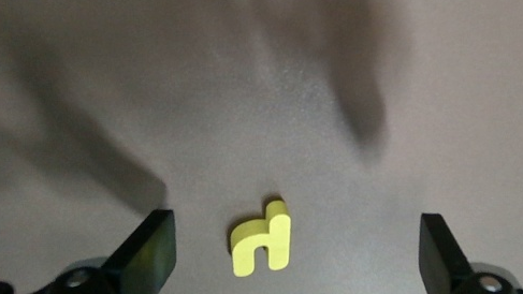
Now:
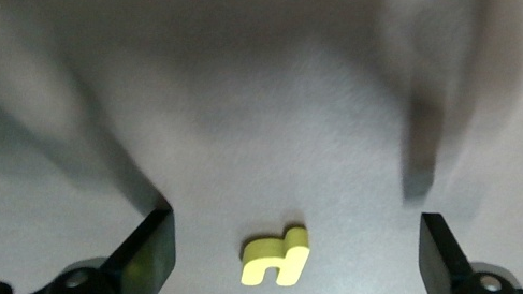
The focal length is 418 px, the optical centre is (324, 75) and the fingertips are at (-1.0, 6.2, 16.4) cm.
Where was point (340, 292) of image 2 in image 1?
[338, 275]
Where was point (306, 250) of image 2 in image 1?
[288, 219]
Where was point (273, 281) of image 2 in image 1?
[265, 266]
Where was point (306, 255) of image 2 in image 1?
[290, 227]
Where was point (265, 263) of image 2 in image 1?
[252, 242]
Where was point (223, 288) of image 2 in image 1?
[217, 281]
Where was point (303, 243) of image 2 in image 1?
[283, 212]
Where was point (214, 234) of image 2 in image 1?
[197, 222]
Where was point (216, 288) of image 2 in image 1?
[209, 281]
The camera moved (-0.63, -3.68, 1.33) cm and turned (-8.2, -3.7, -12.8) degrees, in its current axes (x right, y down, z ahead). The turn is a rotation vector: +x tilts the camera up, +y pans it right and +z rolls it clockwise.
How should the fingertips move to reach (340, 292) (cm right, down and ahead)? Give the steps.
Match in image 1: (338, 275)
Lens distortion: small
Corrected for the turn = (338, 275) rotated by (8.2, 3.7, 12.8) degrees = (328, 207)
Parallax in y = 207 − 292 = -85 px
Pixels from centre = 207 − 75 = 132 px
Depth = (focal length × move down − pixels from centre × move ahead) ÷ parallax = (418 × (-3.68) − 132 × 1.33) ÷ (-85) = (-1538.24 − 175.56) ÷ (-85) = -1713.8 ÷ (-85) = 20.2 cm
Right of the camera = (x − centre x) × depth ÷ focal length = (340 − 324) × 20.2 ÷ 418 = 0.8 cm
Down from the camera = (y − centre y) × depth ÷ focal length = (292 − 75) × 20.2 ÷ 418 = 10.5 cm
From the fingertips = (right, down, depth) − fingertips = (0.8, 10.5, 20.2) − (-1.0, 6.2, 16.4) = (1.8, 4.3, 3.8) cm
Between the fingers? no
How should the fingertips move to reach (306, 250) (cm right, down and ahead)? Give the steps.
Match in image 1: (288, 219)
Lens distortion: small
Corrected for the turn = (288, 219) rotated by (8.2, 3.7, 12.8) degrees = (293, 147)
Parallax in y = 147 − 250 = -103 px
Pixels from centre = 147 − 75 = 72 px
Depth = (focal length × move down − pixels from centre × move ahead) ÷ parallax = (418 × (-3.68) − 72 × 1.33) ÷ (-103) = (-1538.24 − 95.76) ÷ (-103) = -1634 ÷ (-103) = 15.9 cm
Right of the camera = (x − centre x) × depth ÷ focal length = (306 − 324) × 15.9 ÷ 418 = -0.7 cm
Down from the camera = (y − centre y) × depth ÷ focal length = (250 − 75) × 15.9 ÷ 418 = 6.7 cm
From the fingertips = (right, down, depth) − fingertips = (-0.7, 6.7, 15.9) − (-1.0, 6.2, 16.4) = (0.3, 0.5, -0.5) cm
Between the fingers? yes
